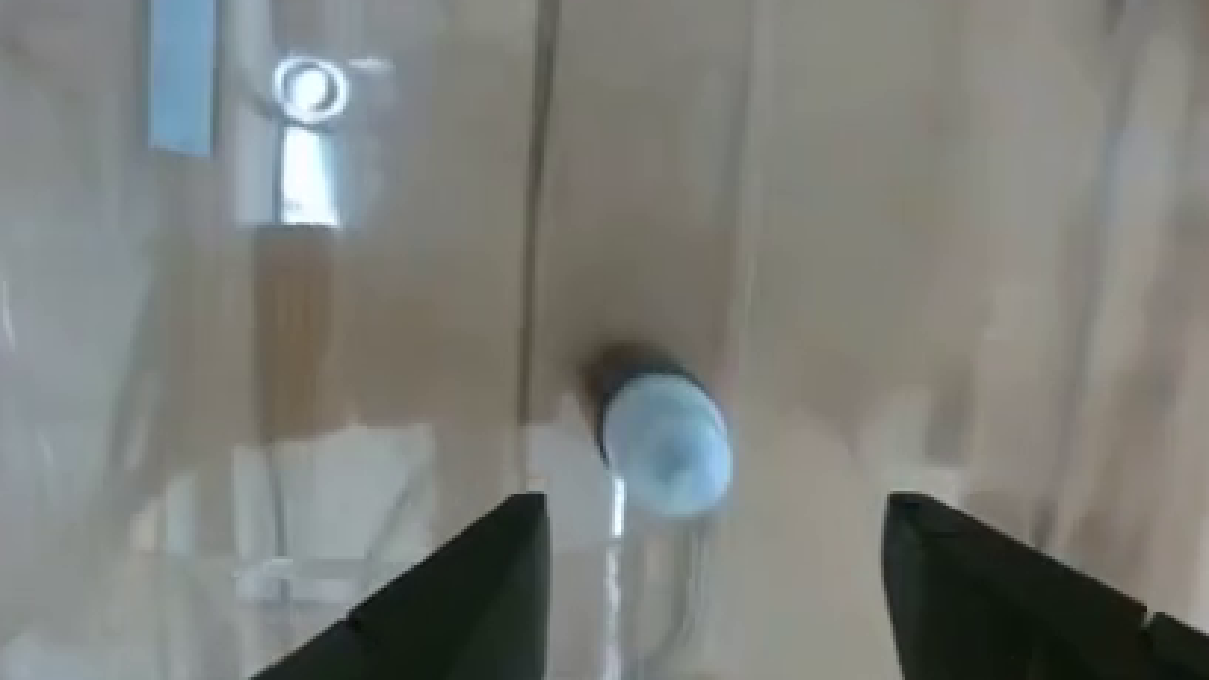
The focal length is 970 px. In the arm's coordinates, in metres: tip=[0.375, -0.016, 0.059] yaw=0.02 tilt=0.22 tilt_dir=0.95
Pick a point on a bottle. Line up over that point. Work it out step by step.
Bottle: at (663, 436)
Where the gripper would land: (678, 458)
Offset right in the image ≈ -0.002 m
Offset up in the image ≈ 0.003 m
Image right, in the arm's axes = (cos(yaw), sin(yaw)) = (cos(0.02), sin(0.02)) = (1.000, 0.020)
Image up, in the arm's axes = (-sin(yaw), cos(yaw)) = (-0.020, 1.000)
Move = offset right × image right + offset up × image up = -0.002 × (1.000, 0.020) + 0.003 × (-0.020, 1.000) = (-0.002, 0.003) m
Goal = tip + move = (0.375, -0.016) + (-0.002, 0.003) = (0.373, -0.013) m
Length of the move = √((-0.002)² + 0.003²) = 0.004 m
Lined up to begin with (within 0.02 m)? 0.004 < 0.02, so yes
